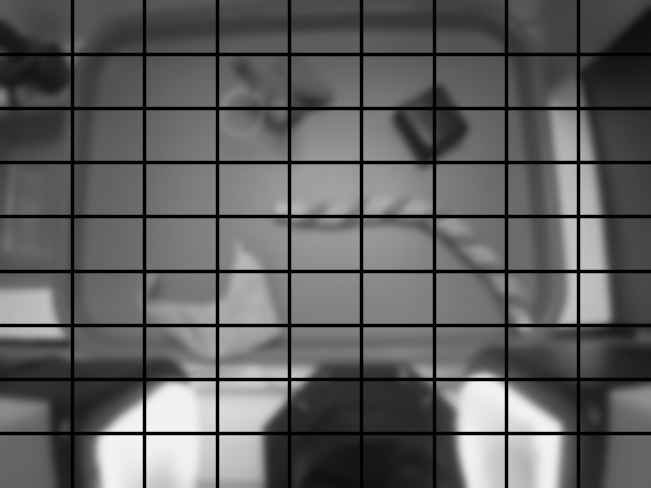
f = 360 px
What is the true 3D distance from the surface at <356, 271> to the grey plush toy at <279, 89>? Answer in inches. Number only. 6
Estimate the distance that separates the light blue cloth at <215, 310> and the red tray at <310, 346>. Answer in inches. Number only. 3
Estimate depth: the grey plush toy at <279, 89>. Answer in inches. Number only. 11
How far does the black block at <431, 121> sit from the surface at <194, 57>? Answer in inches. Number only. 9
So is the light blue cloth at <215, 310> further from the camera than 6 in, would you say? yep
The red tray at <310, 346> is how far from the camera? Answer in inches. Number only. 11
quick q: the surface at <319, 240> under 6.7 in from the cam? nope
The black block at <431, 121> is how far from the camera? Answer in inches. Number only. 12
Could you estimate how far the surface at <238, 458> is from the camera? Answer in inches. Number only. 11
